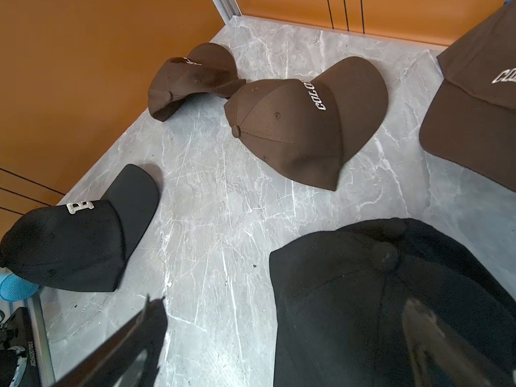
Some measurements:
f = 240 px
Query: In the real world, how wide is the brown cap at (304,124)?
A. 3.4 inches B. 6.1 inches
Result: B.
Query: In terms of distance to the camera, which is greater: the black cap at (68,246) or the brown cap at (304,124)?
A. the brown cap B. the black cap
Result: B.
